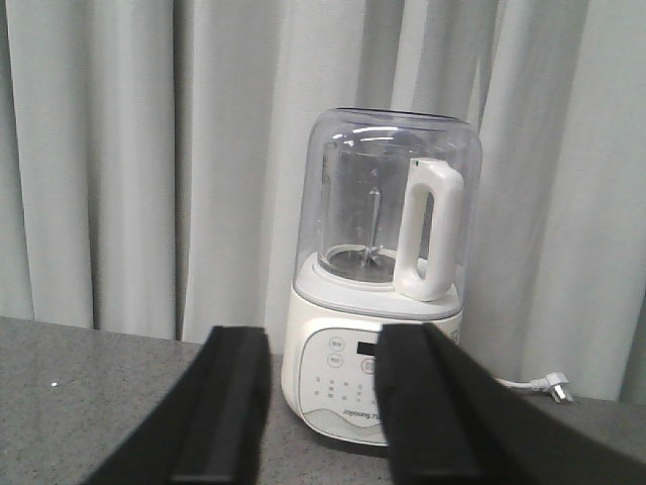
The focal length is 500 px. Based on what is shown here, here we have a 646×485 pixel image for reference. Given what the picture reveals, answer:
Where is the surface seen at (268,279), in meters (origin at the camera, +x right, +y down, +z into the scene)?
(-0.078, 0.077, 0.732)

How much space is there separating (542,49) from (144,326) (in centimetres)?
67.9

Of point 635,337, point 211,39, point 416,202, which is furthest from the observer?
point 635,337

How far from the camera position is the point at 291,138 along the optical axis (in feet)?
2.210

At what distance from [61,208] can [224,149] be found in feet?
0.863

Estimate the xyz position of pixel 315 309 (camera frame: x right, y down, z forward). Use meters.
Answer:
(-0.007, 0.089, 0.538)

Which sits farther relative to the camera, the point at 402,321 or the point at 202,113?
the point at 202,113

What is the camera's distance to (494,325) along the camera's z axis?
709mm

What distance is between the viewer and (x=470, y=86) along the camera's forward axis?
2.204 feet

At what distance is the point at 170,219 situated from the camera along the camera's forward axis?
731 millimetres

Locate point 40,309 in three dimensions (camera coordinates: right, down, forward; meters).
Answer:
(-0.439, 0.129, 0.787)

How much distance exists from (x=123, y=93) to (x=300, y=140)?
0.854 feet

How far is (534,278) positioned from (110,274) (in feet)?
2.067

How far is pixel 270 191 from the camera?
2.367 feet

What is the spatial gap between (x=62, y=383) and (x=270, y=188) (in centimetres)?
37.1

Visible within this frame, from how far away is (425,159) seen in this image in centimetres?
52.7

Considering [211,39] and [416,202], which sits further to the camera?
[211,39]

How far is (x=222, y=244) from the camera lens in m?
0.725

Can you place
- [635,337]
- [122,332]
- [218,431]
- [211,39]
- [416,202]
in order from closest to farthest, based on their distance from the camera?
[218,431] → [416,202] → [211,39] → [635,337] → [122,332]

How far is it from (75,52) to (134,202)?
0.218 metres

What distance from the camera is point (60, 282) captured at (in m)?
0.770

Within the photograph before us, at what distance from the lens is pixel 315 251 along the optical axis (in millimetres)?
638

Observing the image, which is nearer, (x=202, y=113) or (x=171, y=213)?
(x=202, y=113)
